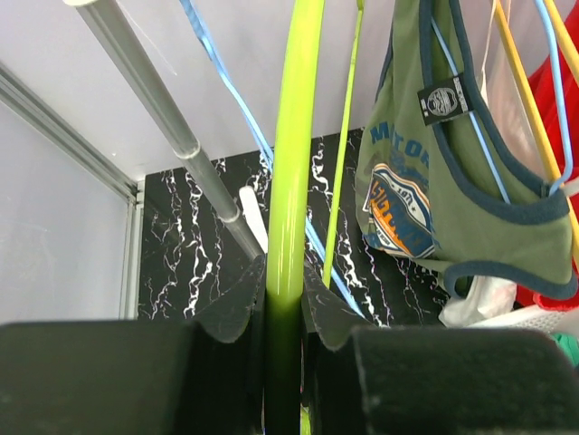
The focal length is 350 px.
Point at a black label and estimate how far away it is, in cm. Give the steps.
Pixel: (445, 101)
Edges: (438, 83), (450, 119)
Size in pixels = √((450 − 438)² + (119 − 83)²) = 38 px
Physical size ≈ 3.6 cm
Depth = focal length × physical size ÷ size in pixels = 350 × 3.6 ÷ 38 = 33.2 cm
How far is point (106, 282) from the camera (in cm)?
67.6
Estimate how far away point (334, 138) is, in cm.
73.6
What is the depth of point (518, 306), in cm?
46.3
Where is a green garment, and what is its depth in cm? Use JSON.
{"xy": [431, 207], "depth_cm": 42.9}
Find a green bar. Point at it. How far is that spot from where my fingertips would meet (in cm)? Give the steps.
Where the fingertips would meet: pixel (286, 266), depth ≈ 14.9 cm
Green bar: pixel (286, 248), depth ≈ 10.3 cm
Ahead = object depth − fingertip depth = 10.3 − 14.9 = -4.6 cm
Right of the fingertips ≈ 0.1 cm
Down from the fingertips ≈ -1.1 cm
Distance = √(ahead² + right² + down²) = √((-4.6)² + 0.1² + (-1.1)²) = 4.7 cm
